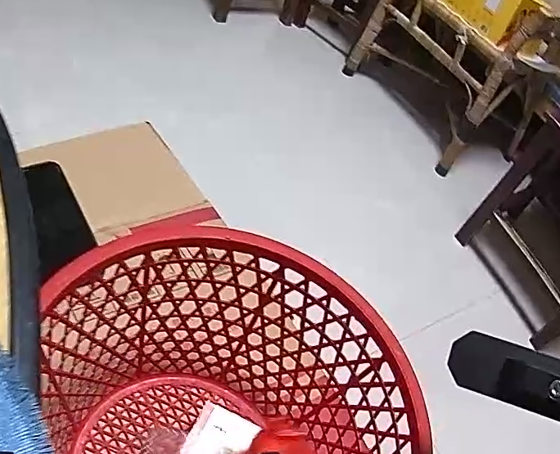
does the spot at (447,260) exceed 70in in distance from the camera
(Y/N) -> N
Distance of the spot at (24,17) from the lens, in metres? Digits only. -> 1.476
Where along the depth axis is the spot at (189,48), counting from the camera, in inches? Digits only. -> 62.0
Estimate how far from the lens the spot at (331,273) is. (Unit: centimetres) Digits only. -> 31.4
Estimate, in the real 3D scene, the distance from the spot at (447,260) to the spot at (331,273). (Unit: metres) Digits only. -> 1.085
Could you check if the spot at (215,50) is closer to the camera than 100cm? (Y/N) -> N
